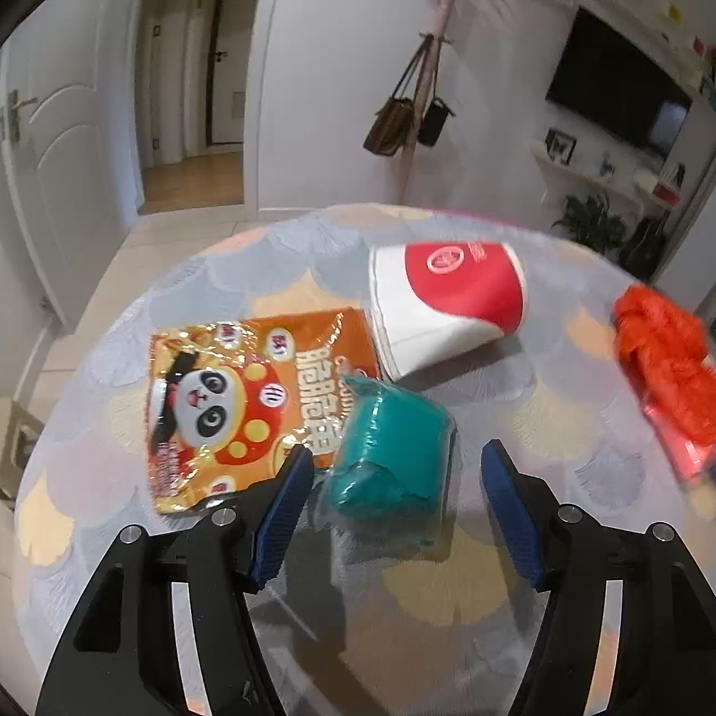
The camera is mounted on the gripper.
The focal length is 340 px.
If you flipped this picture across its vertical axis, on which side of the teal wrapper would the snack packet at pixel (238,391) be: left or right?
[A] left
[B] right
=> [B]
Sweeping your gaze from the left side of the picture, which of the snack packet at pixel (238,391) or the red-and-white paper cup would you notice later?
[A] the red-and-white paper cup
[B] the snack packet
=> [A]
